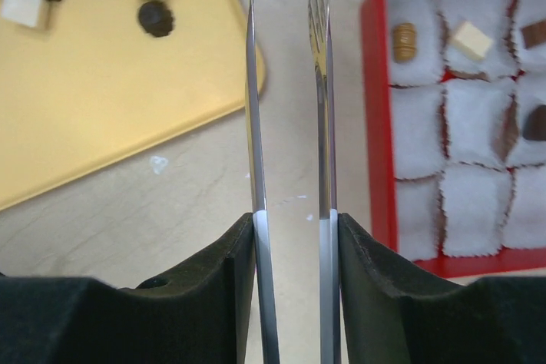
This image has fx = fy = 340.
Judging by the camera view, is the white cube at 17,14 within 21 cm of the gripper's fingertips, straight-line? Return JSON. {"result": false}
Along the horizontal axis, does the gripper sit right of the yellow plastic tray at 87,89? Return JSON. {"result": true}
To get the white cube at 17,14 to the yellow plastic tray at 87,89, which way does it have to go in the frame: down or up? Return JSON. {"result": "down"}
